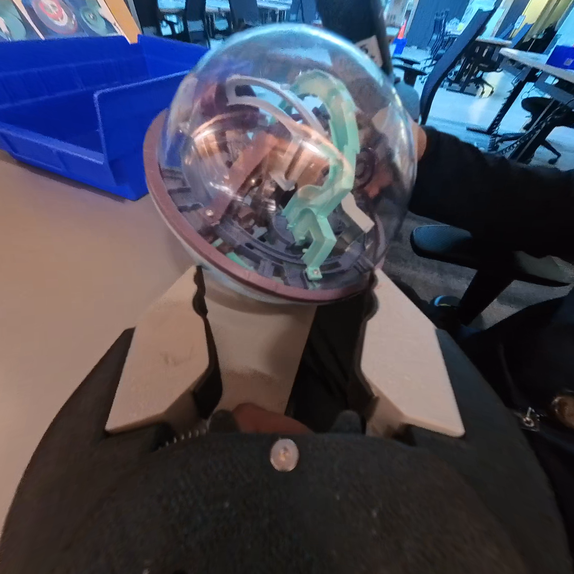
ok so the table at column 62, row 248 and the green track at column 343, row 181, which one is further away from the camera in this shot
The table is the farther one.
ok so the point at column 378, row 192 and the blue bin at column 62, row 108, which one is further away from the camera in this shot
The blue bin at column 62, row 108 is the farther one.
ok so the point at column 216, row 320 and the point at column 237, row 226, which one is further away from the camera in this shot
The point at column 216, row 320 is the farther one.
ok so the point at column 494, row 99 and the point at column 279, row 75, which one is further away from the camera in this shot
The point at column 494, row 99 is the farther one.
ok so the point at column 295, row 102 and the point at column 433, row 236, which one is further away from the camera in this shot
The point at column 433, row 236 is the farther one.
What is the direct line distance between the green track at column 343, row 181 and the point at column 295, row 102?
That's roughly 4.2 centimetres.
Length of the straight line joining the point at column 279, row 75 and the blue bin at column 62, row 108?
approx 40.7 centimetres
